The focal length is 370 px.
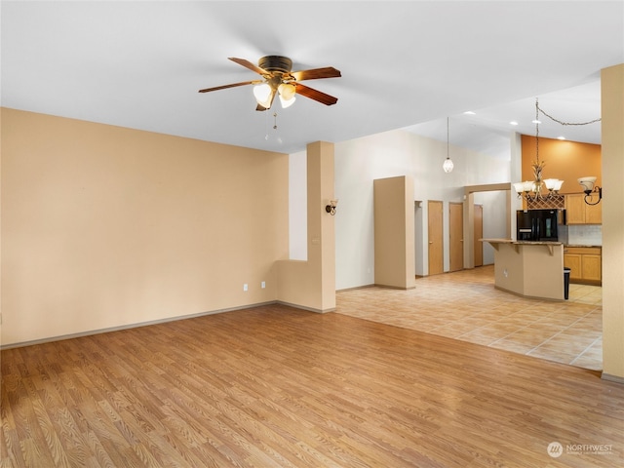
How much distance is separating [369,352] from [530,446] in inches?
76.5

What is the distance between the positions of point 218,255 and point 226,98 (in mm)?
2825

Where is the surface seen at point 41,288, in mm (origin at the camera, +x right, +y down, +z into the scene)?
(-3272, 654, 4457)

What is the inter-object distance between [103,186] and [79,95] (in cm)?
137

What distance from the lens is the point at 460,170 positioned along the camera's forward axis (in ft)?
37.0

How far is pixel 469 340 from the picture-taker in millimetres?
4410

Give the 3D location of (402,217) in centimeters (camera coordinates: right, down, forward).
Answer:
(198, -35, 808)

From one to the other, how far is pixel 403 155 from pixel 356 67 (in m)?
6.44

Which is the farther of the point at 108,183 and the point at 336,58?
the point at 108,183

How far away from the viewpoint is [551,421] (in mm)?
2531

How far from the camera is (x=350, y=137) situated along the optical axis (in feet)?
19.5

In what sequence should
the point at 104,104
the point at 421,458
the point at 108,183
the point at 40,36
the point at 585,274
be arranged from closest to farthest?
the point at 421,458, the point at 40,36, the point at 104,104, the point at 108,183, the point at 585,274

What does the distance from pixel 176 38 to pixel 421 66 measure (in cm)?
204

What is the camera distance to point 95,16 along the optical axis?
96.0 inches

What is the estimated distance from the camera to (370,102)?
4203 mm

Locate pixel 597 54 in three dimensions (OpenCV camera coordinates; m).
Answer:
(2.32, -1.47, 3.00)

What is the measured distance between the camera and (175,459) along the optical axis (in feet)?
7.07

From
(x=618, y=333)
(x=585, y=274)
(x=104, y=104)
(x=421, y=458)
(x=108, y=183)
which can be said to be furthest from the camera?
(x=585, y=274)

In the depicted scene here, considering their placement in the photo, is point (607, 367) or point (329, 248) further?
point (329, 248)

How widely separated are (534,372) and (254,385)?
256cm

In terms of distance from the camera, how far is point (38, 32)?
2.64 metres

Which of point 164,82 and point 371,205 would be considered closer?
point 164,82

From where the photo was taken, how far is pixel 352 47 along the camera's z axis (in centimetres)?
291
